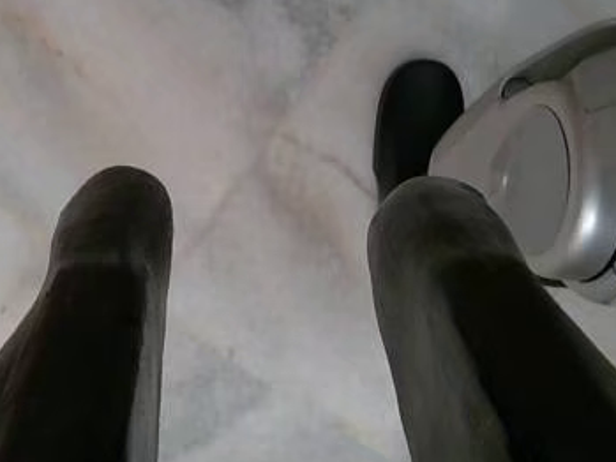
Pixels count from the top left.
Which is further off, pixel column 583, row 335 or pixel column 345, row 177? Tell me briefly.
Pixel column 345, row 177 lies farther out.
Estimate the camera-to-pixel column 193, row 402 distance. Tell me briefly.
Approximately 67.2 cm.
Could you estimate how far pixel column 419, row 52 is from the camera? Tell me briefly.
Depth: 60.2 cm.
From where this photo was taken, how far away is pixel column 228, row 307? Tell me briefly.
Depth: 65.1 cm.
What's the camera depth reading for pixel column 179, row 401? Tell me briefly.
67.2 cm from the camera.
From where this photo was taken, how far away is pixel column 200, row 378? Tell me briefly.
Estimated at 66.6 cm.
